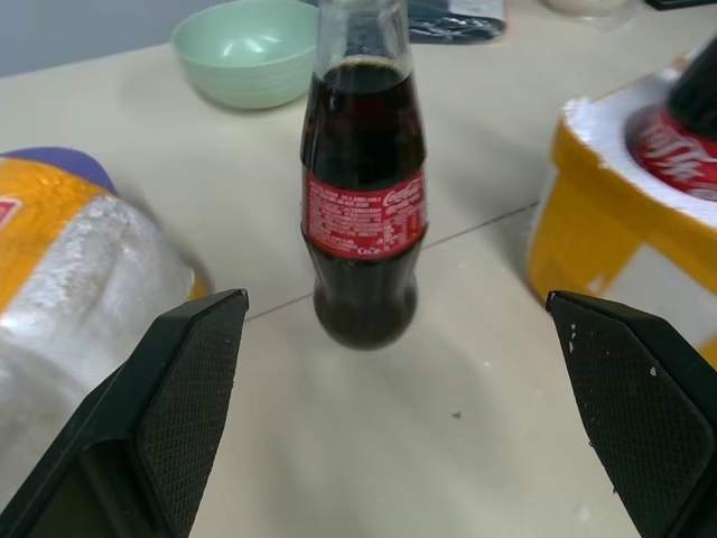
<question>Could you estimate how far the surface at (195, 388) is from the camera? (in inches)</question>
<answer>2.9 in</answer>
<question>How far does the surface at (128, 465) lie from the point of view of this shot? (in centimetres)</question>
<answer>5.7 cm</answer>
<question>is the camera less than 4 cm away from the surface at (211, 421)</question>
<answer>No</answer>
